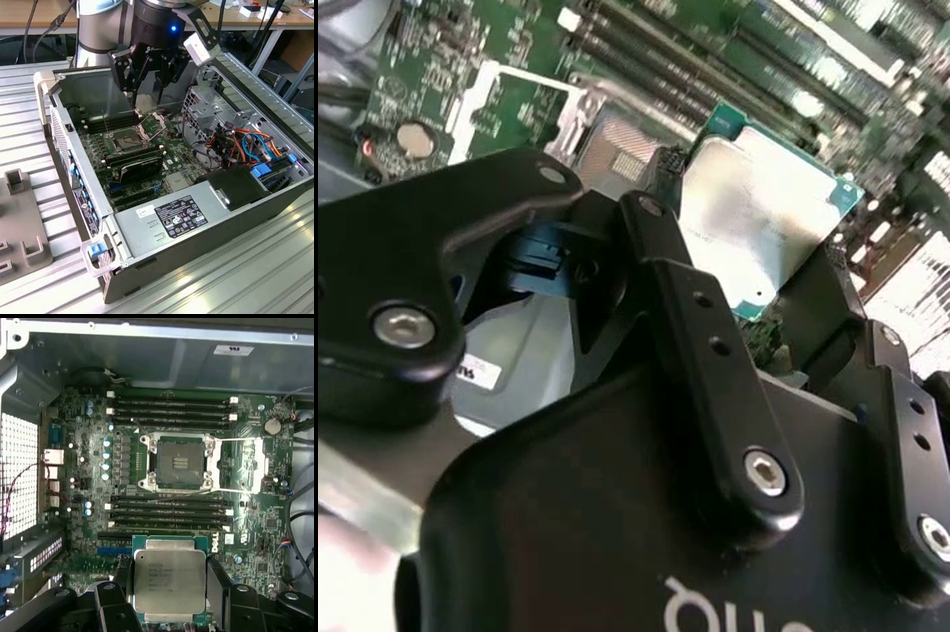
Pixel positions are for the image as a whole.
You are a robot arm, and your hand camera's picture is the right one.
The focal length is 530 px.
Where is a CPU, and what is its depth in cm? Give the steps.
Pixel: (761, 220)
Endpoints: (682, 178), (808, 257)
Apparent span = sqrt((808 - 682)**2 + (257 - 178)**2) = 149 px
True span ~ 4.4 cm
Depth = focal length * true span / apparent span = 530 * 4.4 / 149 = 15.7 cm
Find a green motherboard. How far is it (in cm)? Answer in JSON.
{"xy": [430, 95], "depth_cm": 29.4}
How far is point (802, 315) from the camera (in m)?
0.152
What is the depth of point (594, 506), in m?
0.061
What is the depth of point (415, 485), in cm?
6.1
